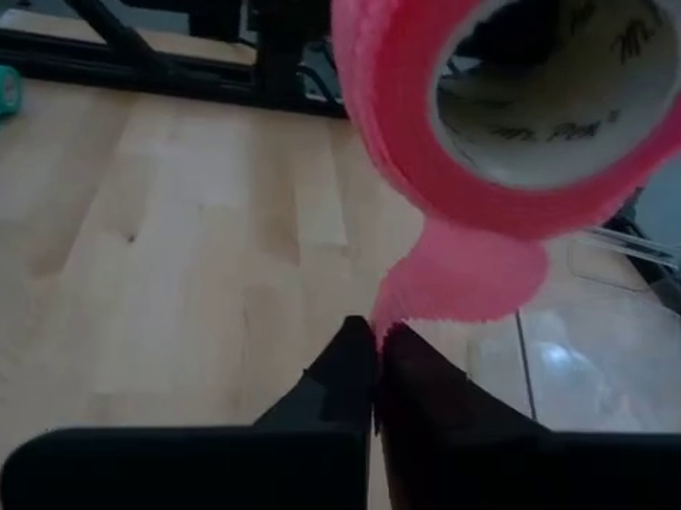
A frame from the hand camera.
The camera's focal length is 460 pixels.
How far from the camera would you say the point at column 117, row 55 is, in centimetres? Roughly is fine. Leave out the unit.
50

Estimate the extra distance from the camera to the point at column 571, row 421 compared with the cardboard core at column 548, row 85. Measure in centimetres. Roughly is fine. Leave out the unit.
24

Say how far the cardboard core at column 548, row 85 is from the point at column 112, row 91. Measure in centimetres. Roughly is fine. Leave out the unit.
53

Is the point at column 112, row 91 or is the point at column 246, row 364 the farther one from the camera?
point at column 112, row 91

nearer the camera? the point at column 196, row 400 or the point at column 588, row 258
point at column 196, row 400

Tell me the distance between the camera and the point at column 117, row 344. Measure in centimetres. Roughly is fine. Leave out the unit.
29

Could you work out the distance between the point at column 246, row 364 and the point at column 196, row 400, in centimetres? Roughly is fine. Leave out the unit.
4

